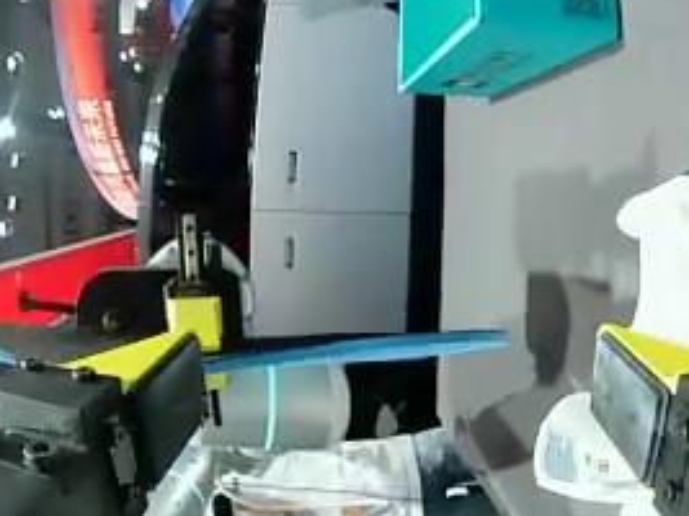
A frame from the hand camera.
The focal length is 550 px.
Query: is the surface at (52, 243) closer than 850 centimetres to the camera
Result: Yep.
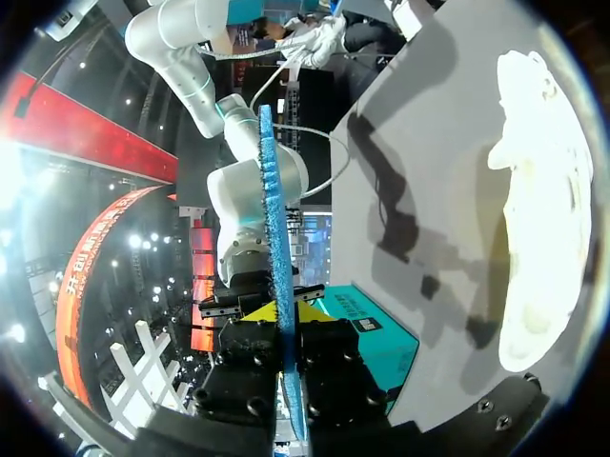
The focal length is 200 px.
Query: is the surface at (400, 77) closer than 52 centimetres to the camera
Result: Yep.
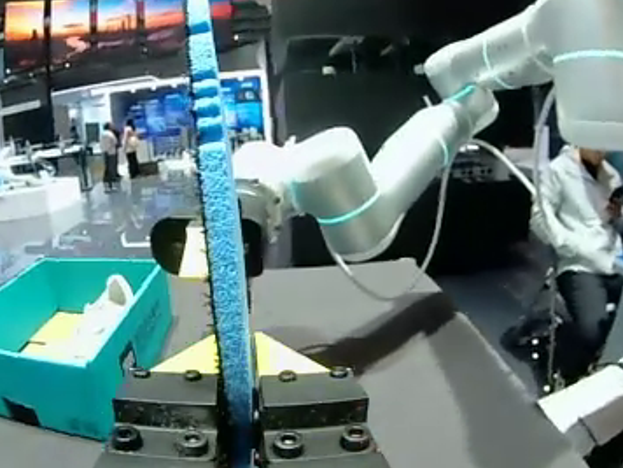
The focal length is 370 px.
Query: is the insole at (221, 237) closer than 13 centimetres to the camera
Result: Yep.
